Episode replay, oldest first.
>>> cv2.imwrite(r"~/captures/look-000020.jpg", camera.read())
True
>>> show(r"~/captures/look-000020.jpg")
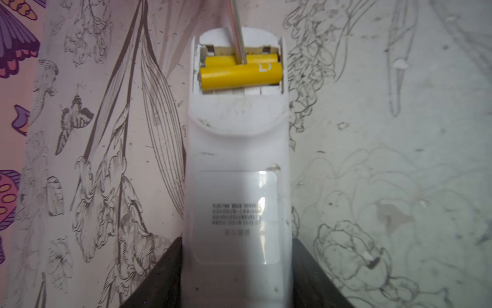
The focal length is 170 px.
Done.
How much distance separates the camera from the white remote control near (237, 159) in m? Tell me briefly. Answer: 0.088 m.
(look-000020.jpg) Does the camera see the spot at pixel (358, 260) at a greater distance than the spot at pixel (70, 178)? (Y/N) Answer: N
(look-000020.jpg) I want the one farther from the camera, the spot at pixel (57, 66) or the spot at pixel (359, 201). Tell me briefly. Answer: I think the spot at pixel (57, 66).
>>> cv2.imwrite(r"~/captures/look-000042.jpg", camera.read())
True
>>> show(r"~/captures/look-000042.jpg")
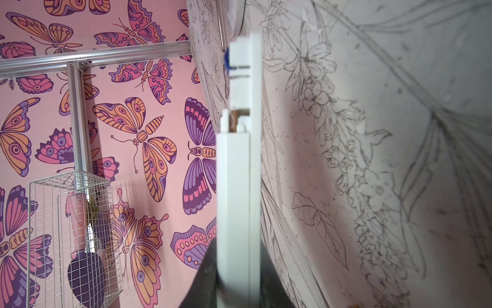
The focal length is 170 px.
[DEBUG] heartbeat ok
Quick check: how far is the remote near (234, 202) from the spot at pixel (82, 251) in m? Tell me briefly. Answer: Close to 0.436 m.
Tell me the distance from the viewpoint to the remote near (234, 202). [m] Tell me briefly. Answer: 0.062 m or so.
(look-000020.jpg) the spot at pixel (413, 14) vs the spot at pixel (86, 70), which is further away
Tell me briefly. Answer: Probably the spot at pixel (86, 70).
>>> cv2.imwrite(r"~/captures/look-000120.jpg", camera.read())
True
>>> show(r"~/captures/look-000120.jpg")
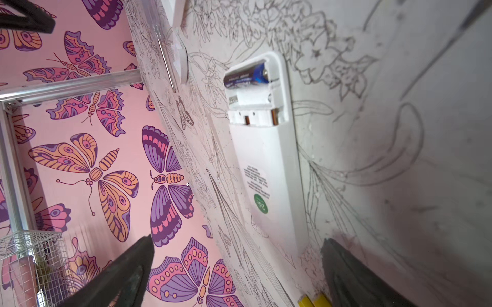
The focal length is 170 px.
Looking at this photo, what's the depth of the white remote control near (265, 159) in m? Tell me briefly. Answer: Close to 0.107 m.
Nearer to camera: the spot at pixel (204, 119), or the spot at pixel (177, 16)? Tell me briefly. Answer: It's the spot at pixel (177, 16).
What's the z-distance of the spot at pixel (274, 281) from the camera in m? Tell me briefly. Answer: The depth is 0.216 m.
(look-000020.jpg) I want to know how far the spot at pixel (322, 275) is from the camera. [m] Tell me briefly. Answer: 0.067 m.
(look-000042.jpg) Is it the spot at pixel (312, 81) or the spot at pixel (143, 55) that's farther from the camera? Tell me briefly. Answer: The spot at pixel (143, 55) is further away.
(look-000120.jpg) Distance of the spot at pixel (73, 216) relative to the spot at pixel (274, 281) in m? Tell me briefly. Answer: About 0.568 m apart.
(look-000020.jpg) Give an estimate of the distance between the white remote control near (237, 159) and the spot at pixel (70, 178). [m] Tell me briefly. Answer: approx 0.241 m
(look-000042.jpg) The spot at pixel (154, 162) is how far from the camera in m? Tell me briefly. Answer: That's 0.560 m.
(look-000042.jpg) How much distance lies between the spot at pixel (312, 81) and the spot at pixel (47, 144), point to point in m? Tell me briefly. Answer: The distance is about 0.753 m.
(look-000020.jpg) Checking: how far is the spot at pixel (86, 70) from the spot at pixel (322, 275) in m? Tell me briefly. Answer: Somewhere around 0.312 m.
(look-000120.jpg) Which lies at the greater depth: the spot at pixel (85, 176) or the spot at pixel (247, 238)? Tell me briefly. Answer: The spot at pixel (85, 176).
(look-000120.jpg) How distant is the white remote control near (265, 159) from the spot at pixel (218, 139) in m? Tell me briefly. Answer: I get 0.114 m.
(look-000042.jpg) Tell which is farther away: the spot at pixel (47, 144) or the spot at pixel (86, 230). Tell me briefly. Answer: The spot at pixel (47, 144) is the more distant one.
